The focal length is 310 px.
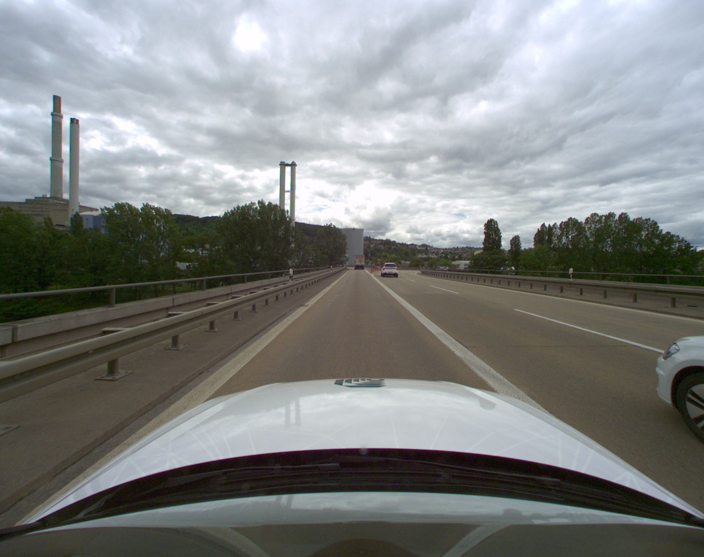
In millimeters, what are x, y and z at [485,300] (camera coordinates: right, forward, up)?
(5476, 12523, -880)

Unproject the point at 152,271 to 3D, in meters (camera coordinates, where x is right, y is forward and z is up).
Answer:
(-50.15, 78.05, 1.80)

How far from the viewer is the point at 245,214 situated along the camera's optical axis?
73252 millimetres

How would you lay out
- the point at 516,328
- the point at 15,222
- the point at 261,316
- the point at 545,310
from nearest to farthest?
1. the point at 516,328
2. the point at 261,316
3. the point at 545,310
4. the point at 15,222

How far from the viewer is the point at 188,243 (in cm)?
7455

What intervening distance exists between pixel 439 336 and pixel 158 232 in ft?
288

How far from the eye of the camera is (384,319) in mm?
8453

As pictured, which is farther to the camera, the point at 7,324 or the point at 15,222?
the point at 15,222

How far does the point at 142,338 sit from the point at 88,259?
86.2 meters

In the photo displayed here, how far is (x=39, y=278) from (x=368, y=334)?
97228mm

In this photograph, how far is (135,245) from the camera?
73.7 m

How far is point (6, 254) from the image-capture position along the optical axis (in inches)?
2652

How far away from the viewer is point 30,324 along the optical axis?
3769 mm

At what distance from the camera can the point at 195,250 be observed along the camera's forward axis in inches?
3035

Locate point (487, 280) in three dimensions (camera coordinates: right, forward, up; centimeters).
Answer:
(1170, 2615, -13)

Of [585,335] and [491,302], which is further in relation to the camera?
[491,302]

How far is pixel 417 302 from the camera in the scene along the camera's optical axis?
40.0ft

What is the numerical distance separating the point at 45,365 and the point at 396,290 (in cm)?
1631

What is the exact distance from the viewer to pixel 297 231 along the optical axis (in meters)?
78.2

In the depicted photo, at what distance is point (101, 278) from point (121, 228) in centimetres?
1176

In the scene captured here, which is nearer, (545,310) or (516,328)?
(516,328)

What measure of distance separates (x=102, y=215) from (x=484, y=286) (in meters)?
83.8

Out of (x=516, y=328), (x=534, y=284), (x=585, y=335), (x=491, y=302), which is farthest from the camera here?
(x=534, y=284)
